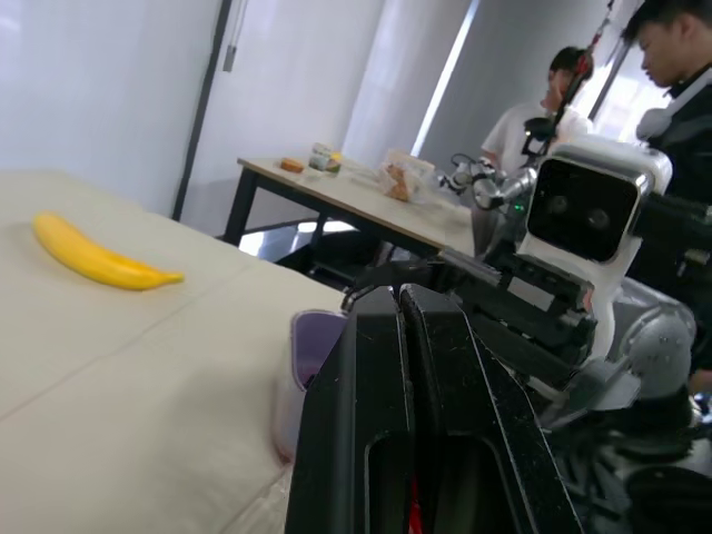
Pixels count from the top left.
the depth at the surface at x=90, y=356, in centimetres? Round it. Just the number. 37
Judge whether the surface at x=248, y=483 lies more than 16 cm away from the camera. Yes
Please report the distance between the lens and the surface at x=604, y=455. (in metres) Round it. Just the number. 0.31
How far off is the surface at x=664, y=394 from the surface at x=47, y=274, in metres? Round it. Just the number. 0.56
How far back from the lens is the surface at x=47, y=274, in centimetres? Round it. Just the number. 45
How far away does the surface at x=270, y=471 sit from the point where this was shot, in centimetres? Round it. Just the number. 32
